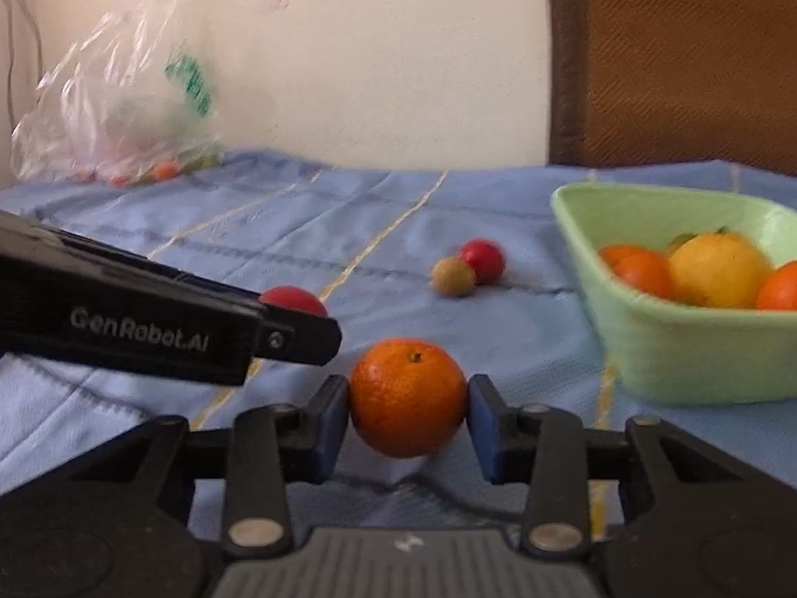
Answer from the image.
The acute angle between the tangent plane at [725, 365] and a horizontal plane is 71 degrees.
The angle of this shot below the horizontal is 27 degrees.
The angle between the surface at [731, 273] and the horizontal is 44 degrees.
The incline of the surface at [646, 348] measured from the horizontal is 66 degrees.
